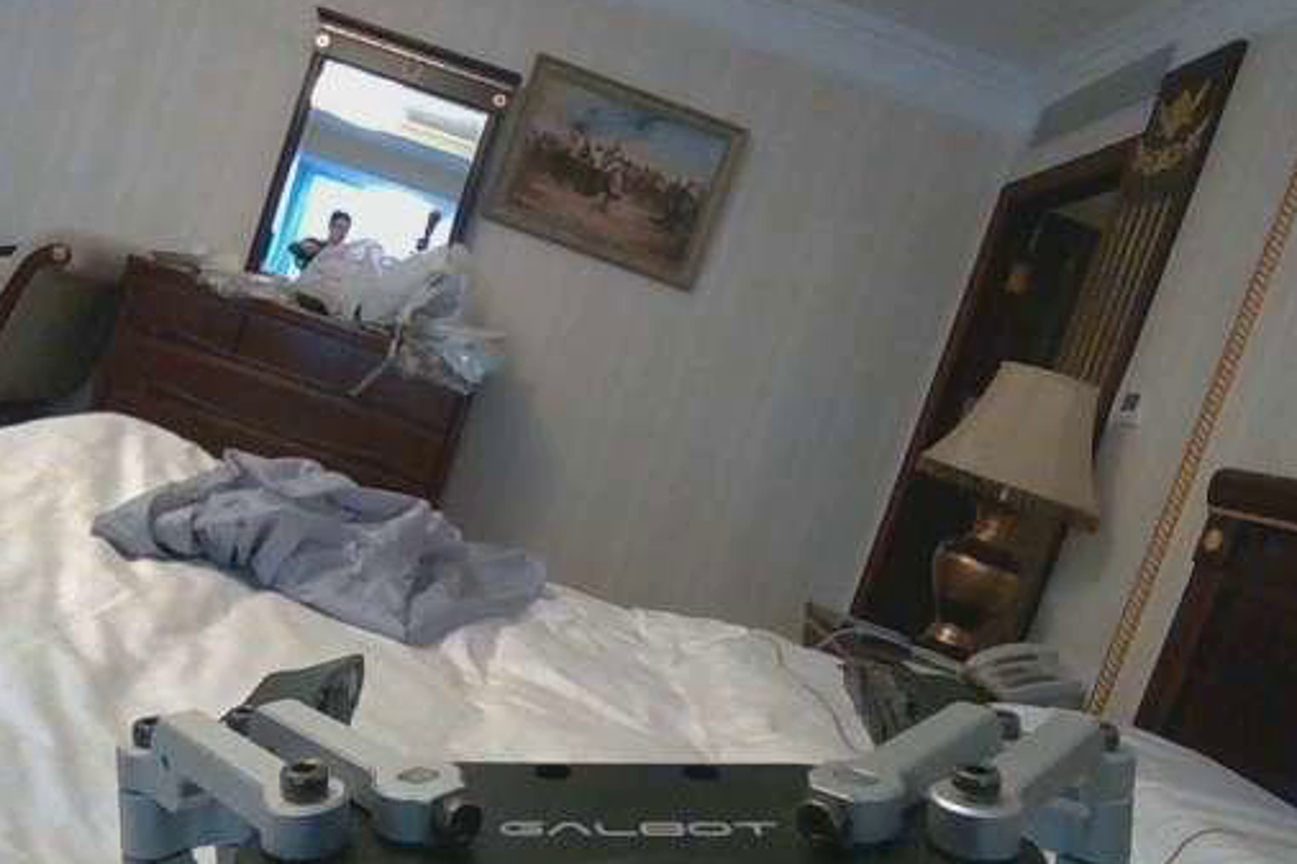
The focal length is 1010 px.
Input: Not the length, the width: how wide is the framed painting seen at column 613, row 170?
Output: 31.5 inches
